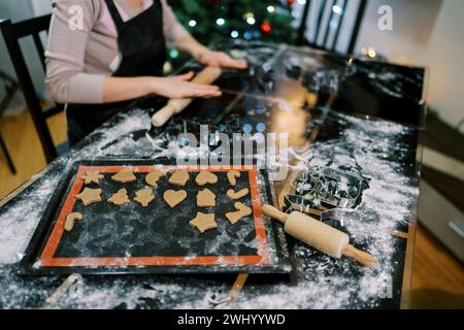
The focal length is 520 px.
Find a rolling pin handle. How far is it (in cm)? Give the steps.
Position in the image: (360, 256)
Edge pixels: (343, 249), (375, 264)
Apparent size = √((375 − 343)² + (264 − 249)²) = 35 px
True size ≈ 6.3 cm
Depth = focal length × true size / apparent size = 520 × 6.3 / 35 = 93.6 cm
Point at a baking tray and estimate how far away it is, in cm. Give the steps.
Position in the image: (154, 229)
Edge pixels: (36, 229), (284, 233)
Apparent size = √((284 − 36)² + (233 − 229)²) = 248 px
True size ≈ 44.1 cm
Depth = focal length × true size / apparent size = 520 × 44.1 / 248 = 92.5 cm
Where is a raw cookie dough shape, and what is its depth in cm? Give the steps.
Position in the image: (203, 222)
Edge pixels: (189, 222), (217, 224)
Apparent size = √((217 − 189)² + (224 − 222)²) = 28 px
True size ≈ 5.1 cm
Depth = focal length × true size / apparent size = 520 × 5.1 / 28 = 94.7 cm
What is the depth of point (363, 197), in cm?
108.4
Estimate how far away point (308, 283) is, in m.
0.894
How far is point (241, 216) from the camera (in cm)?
98.2
